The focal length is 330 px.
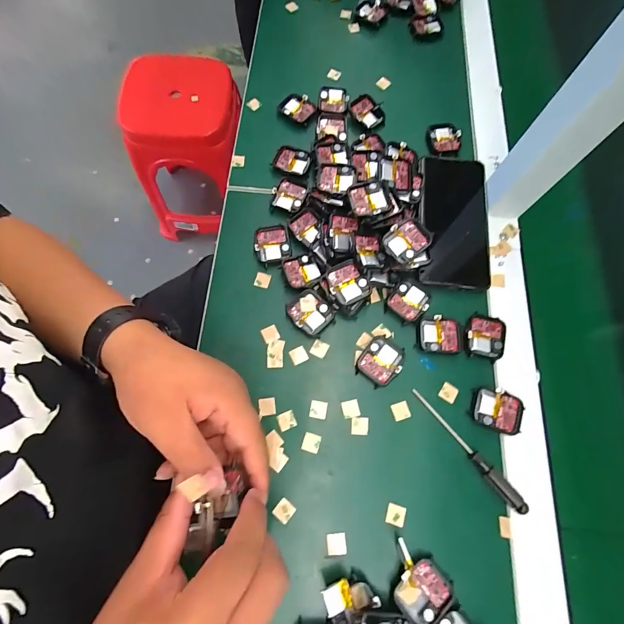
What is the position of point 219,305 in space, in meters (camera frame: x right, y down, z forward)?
(-0.097, -0.006, 0.349)

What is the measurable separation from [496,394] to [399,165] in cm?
25.7

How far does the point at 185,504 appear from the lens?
21.6 centimetres

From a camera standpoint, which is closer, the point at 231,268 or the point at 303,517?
the point at 303,517

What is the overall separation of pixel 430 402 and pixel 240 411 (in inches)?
7.42

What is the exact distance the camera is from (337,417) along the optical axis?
0.317 m

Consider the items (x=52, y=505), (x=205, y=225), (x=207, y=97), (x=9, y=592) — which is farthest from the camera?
(x=205, y=225)

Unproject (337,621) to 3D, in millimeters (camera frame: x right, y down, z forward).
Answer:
(20, 238, 255)

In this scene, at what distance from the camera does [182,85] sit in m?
0.806

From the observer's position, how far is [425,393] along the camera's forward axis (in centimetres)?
32.4

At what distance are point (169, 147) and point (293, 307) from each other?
700 mm

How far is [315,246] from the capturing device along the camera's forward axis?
1.152 ft

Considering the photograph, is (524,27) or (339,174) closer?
(339,174)

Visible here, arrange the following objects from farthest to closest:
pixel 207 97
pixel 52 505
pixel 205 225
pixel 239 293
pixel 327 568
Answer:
pixel 205 225, pixel 207 97, pixel 239 293, pixel 327 568, pixel 52 505

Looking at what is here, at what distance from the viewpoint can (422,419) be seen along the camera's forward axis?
317 millimetres

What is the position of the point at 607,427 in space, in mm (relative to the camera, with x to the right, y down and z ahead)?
(595, 233, 669)

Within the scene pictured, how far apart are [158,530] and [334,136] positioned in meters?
0.412

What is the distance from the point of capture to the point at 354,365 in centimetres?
33.3

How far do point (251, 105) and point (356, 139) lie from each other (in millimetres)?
148

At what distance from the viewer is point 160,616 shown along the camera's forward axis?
0.167 metres

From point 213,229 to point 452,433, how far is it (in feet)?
3.096

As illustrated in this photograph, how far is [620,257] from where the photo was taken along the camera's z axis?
58.4 centimetres

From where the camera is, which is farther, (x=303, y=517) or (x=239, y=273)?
(x=239, y=273)
